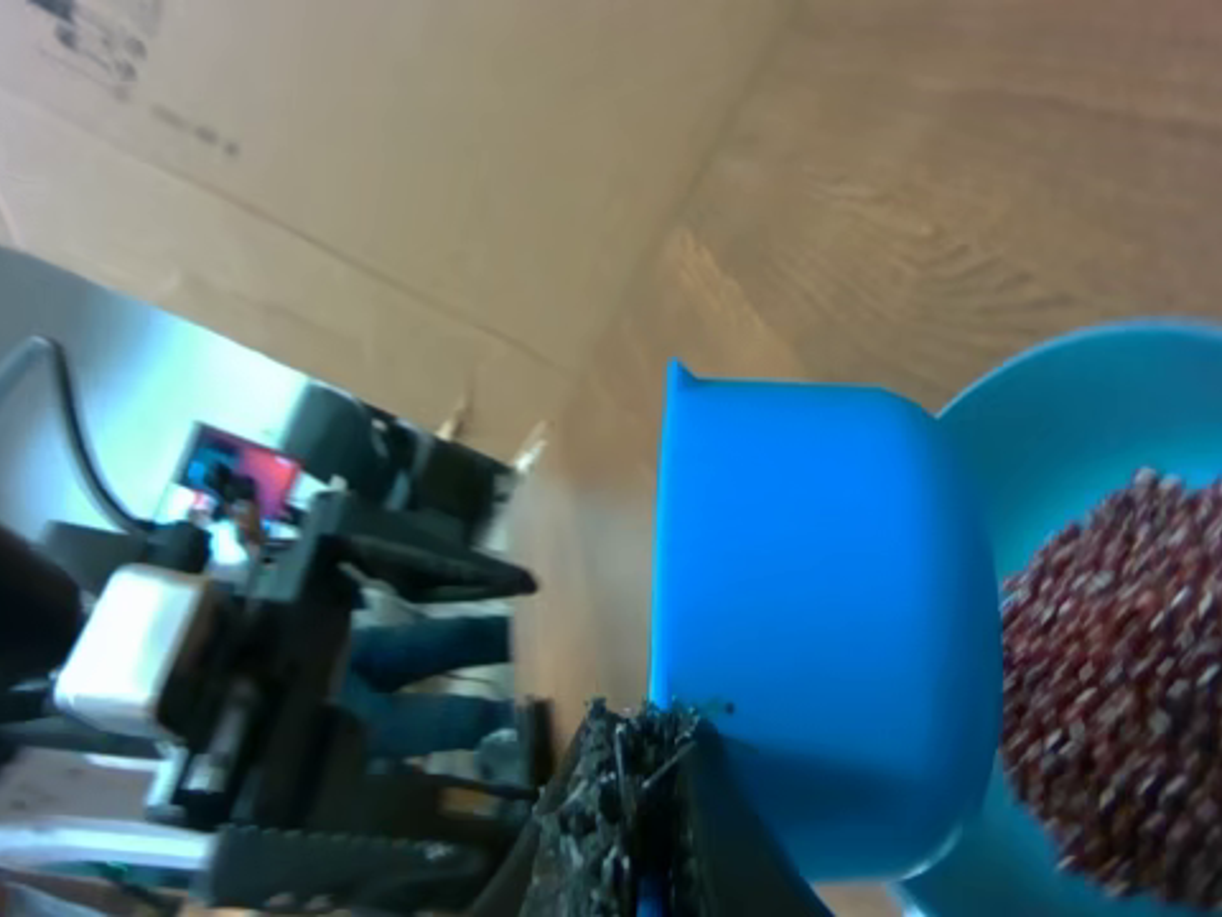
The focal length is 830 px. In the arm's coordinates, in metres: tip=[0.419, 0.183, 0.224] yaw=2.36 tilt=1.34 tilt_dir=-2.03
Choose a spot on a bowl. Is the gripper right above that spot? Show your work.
Bowl: pixel (1177, 396)
Where the gripper would land: (791, 794)
Offset right in the image: about 0.029 m
Offset up in the image: about 0.134 m
Image right, in the arm's axes = (cos(yaw), sin(yaw)) = (cos(2.36), sin(2.36)) = (-0.710, 0.704)
Image up, in the arm's axes = (-sin(yaw), cos(yaw)) = (-0.704, -0.710)
Move = offset right * image right + offset up * image up = 0.029 * (-0.710, 0.704) + 0.134 * (-0.704, -0.710) = (-0.115, -0.075) m
Target = tip + move = (0.419, 0.183) + (-0.115, -0.075) = (0.304, 0.108) m
Distance to move = sqrt((-0.115)^2 + (-0.075)^2) = 0.137 m
Lined up (within 0.02 m)? 0.137 >= 0.02, so no
